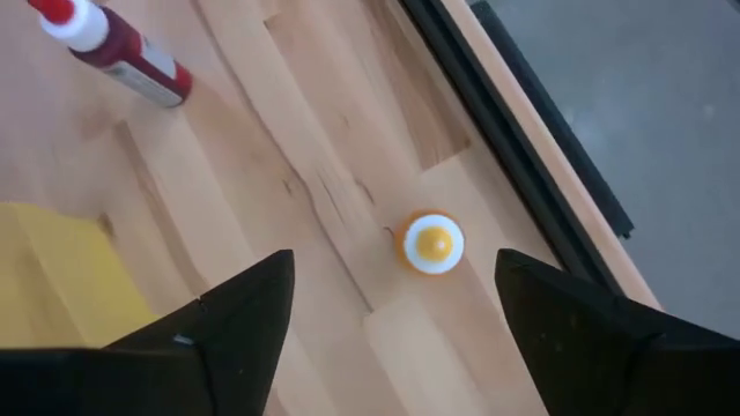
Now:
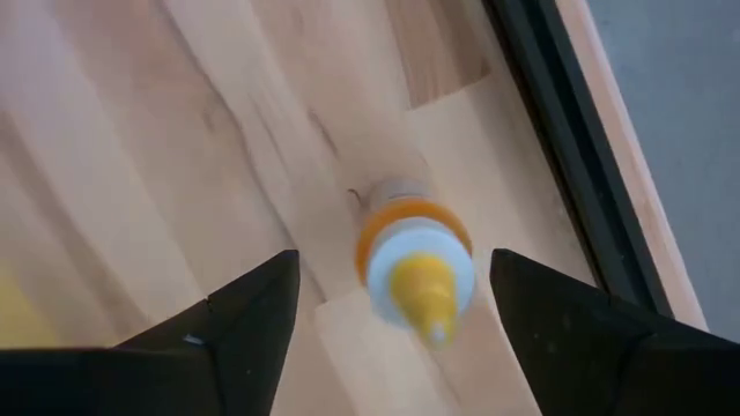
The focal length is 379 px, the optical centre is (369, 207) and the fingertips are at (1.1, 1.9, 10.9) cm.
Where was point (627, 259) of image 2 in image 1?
[584, 260]
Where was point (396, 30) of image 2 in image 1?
[407, 123]
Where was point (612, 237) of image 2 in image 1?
[570, 244]
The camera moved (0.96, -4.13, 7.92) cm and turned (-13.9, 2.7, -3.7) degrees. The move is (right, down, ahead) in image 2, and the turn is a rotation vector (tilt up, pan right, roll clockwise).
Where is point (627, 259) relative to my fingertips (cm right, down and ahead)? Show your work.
Same point in image 1: (584, 260)
Lens distortion: small
Corrected for the turn = (584, 260) rotated by (13.9, -2.7, 3.7) degrees = (559, 180)
Parallax in y = 180 − 259 = -79 px
Pixels from centre = 180 − 207 = -27 px
Depth = (focal length × move down − pixels from centre × move ahead) / parallax = (379 × (-4.13) − (-27) × 7.92) / (-79) = (-1565.27 − (-213.84)) / (-79) = -1351.43 / (-79) = 17.1 cm
Right of the camera ≈ 11.8 cm
Down from the camera ≈ 2.4 cm
From the fingertips = (right, down, depth) − fingertips = (11.8, 2.4, 17.1) − (1.1, 1.9, 10.9) = (10.7, 0.5, 6.2) cm
Between the fingers? no
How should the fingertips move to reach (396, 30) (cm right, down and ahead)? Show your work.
Same point in image 1: (407, 123)
Lens distortion: small
Corrected for the turn = (407, 123) rotated by (13.9, -2.7, 3.7) degrees = (400, 22)
Parallax in y = 22 − 30 = -8 px, too small to triangulate
Depth ≈ 17.4 cm
Right of the camera = (x − centre x) × depth / focal length = (396 − 369) × 17.4 / 379 = 1.2 cm
Down from the camera = (y − centre y) × depth / focal length = (30 − 207) × 17.4 / 379 = -8.1 cm
From the fingertips = (right, down, depth) − fingertips = (1.2, -8.1, 17.4) − (1.1, 1.9, 10.9) = (0.1, -10.0, 6.5) cm
Between the fingers? no
